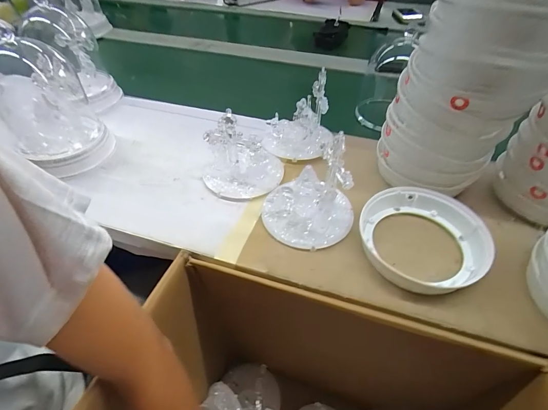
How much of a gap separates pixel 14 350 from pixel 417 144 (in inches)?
22.90

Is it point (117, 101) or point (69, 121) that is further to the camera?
point (117, 101)

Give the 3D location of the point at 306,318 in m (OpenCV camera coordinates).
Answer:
(0.065, 0.225, 0.627)

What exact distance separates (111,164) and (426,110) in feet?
1.641

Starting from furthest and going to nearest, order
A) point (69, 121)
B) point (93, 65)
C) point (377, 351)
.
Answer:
point (93, 65) > point (377, 351) > point (69, 121)

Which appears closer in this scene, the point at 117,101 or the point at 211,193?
the point at 211,193

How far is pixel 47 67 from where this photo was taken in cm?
48.3

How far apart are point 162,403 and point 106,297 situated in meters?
0.120

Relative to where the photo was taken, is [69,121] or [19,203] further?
[69,121]

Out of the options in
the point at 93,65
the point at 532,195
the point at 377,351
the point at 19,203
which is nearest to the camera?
the point at 19,203

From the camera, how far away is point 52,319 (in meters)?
0.219

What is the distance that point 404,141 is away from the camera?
44.3cm

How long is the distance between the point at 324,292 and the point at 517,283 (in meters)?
0.240

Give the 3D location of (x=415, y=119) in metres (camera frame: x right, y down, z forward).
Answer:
(0.187, -0.114, 0.418)

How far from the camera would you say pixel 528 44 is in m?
0.308

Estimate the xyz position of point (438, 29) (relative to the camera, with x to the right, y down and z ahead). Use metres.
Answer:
(0.194, -0.207, 0.372)

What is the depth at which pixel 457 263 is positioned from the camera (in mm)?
413

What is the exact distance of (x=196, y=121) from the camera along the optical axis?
2.081ft

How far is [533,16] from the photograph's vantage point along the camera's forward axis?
286 millimetres

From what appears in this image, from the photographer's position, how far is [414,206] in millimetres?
467

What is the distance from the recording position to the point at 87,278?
206mm

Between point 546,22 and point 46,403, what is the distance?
676 millimetres

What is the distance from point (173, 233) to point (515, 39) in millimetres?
451
